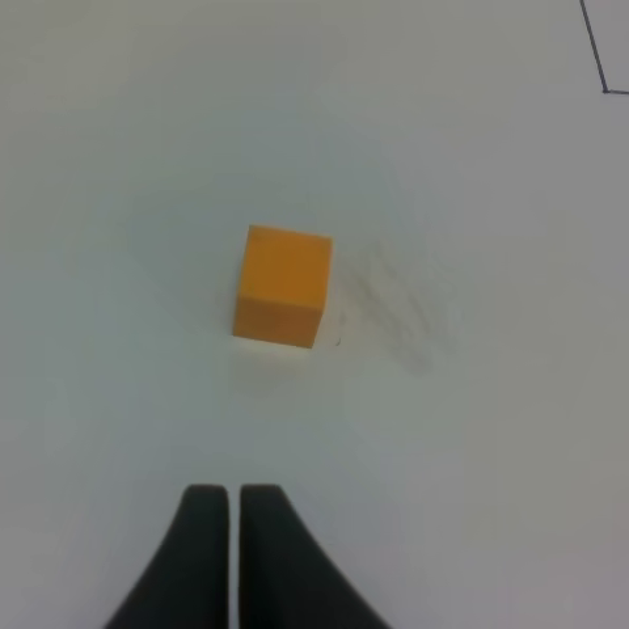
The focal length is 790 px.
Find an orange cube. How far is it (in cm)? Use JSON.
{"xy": [283, 287], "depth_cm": 32.6}
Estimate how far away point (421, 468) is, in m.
0.328
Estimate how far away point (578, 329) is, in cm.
36.2
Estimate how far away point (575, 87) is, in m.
0.437
